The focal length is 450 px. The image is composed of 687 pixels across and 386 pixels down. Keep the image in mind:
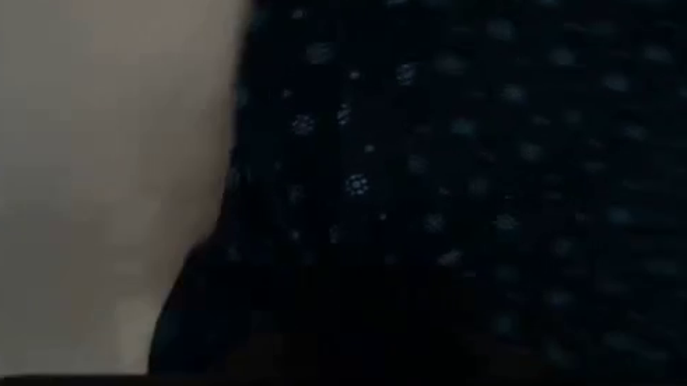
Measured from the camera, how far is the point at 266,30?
10.5cm

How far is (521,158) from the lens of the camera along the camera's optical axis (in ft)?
0.399

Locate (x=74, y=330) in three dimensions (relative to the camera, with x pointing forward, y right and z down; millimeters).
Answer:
(103, -64, 33)

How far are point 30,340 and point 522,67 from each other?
0.137 metres

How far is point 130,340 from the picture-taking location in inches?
4.20

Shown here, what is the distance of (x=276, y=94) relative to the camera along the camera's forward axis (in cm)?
10.7

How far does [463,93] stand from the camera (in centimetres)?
11.5

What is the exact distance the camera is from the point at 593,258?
133mm

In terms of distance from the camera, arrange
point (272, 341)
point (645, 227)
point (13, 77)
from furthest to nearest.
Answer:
point (645, 227) > point (13, 77) > point (272, 341)

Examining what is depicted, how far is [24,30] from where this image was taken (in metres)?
0.096

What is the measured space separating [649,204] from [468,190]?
57 millimetres

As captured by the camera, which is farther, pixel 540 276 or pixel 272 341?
pixel 540 276

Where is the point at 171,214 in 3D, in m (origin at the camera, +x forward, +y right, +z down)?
(0.107, -0.041, 0.005)

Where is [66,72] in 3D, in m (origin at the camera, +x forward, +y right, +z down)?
(0.098, -0.062, -0.027)

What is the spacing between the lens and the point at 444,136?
0.116m

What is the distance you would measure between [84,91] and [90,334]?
57mm

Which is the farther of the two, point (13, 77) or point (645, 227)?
point (645, 227)

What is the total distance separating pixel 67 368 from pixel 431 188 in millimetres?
100

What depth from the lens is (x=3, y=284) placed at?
98 millimetres

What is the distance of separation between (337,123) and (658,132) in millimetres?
90

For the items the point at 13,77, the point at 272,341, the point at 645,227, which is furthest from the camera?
the point at 645,227

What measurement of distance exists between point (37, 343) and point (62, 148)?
46mm

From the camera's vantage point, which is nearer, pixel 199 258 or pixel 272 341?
pixel 272 341
